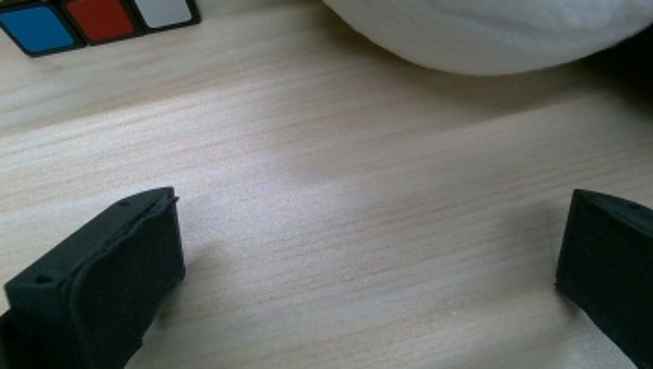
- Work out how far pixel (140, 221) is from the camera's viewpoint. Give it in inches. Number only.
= 2.9
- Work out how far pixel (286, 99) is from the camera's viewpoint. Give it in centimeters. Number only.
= 12.4
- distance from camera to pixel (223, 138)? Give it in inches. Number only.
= 4.6
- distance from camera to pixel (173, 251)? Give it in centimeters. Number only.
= 8.4
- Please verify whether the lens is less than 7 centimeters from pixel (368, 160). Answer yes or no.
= no
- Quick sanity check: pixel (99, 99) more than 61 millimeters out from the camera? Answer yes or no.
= yes
